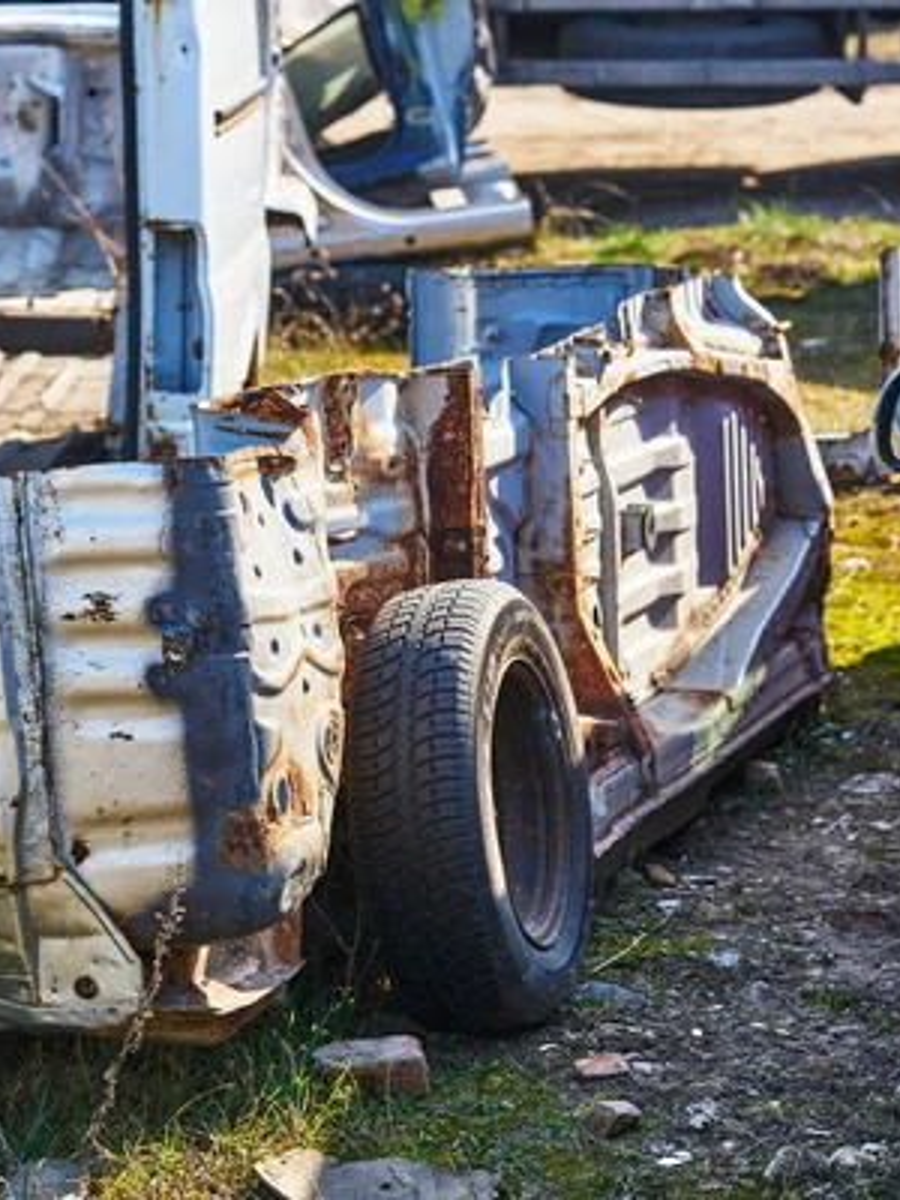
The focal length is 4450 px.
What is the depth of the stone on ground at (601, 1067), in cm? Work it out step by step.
Edge pixels: (572, 1071), (628, 1063)
True size ≈ 9.5 cm
Size in pixels = √((628 − 572)² + (1071 − 1063)²) = 57 px
Depth = focal length × true size ÷ size in pixels = 4450 × 9.5 ÷ 57 = 741.7 cm
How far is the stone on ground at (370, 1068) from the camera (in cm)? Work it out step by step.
Edge pixels: (315, 1065), (427, 1057)
True size ≈ 18.1 cm
Size in pixels = √((427 − 315)² + (1065 − 1057)²) = 112 px
Depth = focal length × true size ÷ size in pixels = 4450 × 18.1 ÷ 112 = 719.2 cm
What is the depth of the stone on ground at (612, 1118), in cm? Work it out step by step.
Edge pixels: (582, 1120), (642, 1117)
True size ≈ 9.6 cm
Size in pixels = √((642 − 582)² + (1120 − 1117)²) = 60 px
Depth = focal length × true size ÷ size in pixels = 4450 × 9.6 ÷ 60 = 712.0 cm
